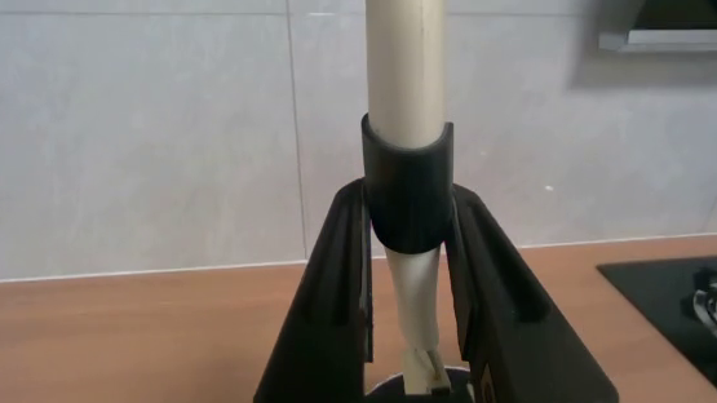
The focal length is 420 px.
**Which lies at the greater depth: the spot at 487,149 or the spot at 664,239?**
The spot at 664,239.

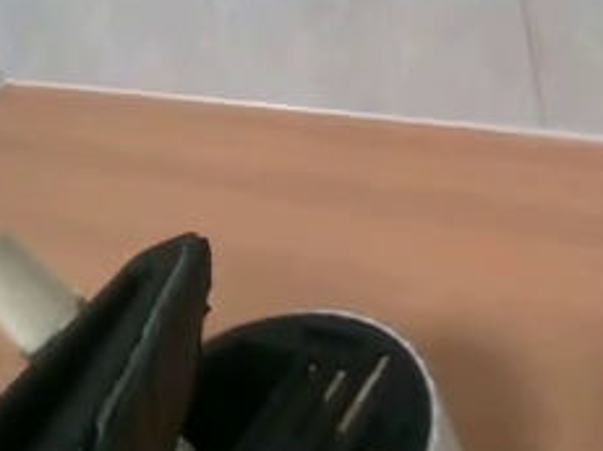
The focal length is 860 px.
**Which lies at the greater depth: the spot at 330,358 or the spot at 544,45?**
The spot at 544,45.

